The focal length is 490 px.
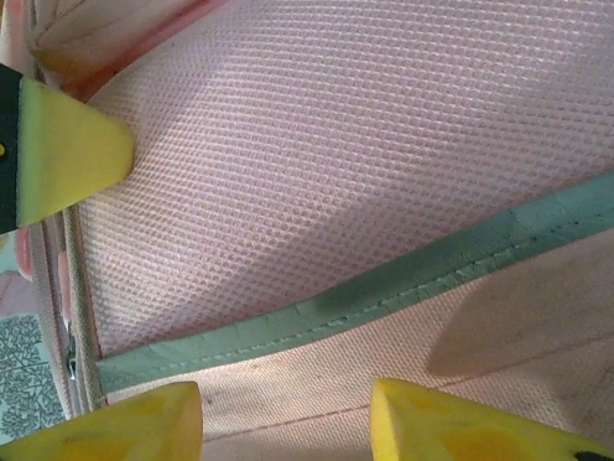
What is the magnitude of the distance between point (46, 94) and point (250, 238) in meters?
0.059

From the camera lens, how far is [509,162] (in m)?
0.102

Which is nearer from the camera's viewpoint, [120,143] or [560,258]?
[560,258]

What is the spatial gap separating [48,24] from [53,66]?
0.014 m

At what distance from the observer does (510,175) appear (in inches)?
4.01

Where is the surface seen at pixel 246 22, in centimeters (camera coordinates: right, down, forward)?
(-1.7, -5.8, 13.3)

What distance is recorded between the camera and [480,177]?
0.104m

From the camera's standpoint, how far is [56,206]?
116 mm

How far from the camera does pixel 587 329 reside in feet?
0.320

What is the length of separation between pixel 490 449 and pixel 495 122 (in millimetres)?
64

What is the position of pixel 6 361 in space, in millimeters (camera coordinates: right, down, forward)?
(-165, 72, 257)

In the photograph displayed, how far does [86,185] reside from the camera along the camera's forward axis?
123mm

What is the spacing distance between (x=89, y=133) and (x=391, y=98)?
7.6 centimetres

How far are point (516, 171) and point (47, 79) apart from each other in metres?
0.159

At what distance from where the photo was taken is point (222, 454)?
12.2 cm

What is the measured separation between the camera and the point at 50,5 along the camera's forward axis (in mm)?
163

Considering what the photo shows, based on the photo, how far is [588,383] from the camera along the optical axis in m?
0.098

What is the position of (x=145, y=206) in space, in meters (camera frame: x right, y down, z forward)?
(-0.042, -0.006, 0.123)

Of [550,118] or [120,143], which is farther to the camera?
[120,143]

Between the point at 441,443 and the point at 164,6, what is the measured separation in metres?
0.152
